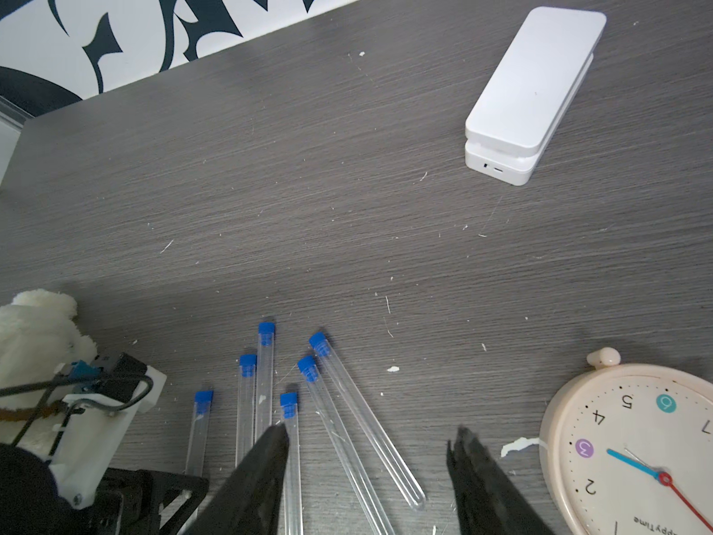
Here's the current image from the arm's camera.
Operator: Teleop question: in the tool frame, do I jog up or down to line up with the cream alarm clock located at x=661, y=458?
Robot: For pointing at the cream alarm clock located at x=661, y=458, the required vertical shift in the tool frame is down.
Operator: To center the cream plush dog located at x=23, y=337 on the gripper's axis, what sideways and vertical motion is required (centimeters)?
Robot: Aligning the claw with the cream plush dog located at x=23, y=337 in gripper coordinates takes 35.2 centimeters left and 9.9 centimeters down.
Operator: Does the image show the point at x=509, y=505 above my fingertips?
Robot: No.
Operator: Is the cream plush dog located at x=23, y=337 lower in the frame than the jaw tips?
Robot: No.
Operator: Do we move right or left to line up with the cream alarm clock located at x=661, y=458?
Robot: Right, judging by the image.
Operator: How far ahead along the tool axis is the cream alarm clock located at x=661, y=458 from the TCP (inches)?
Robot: Close to 2.2 inches.
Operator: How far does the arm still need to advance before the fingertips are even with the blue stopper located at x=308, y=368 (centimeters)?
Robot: About 15.0 centimeters, forward only.
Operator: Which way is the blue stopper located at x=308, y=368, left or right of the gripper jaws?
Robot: It's left for the blue stopper located at x=308, y=368.
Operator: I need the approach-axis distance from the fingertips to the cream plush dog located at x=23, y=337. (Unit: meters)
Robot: 0.170 meters ahead.
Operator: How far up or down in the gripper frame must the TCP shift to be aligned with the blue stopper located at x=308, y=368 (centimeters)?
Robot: The up/down offset of the blue stopper located at x=308, y=368 from the tool axis, in the gripper's own frame, is 11.5 centimeters down.
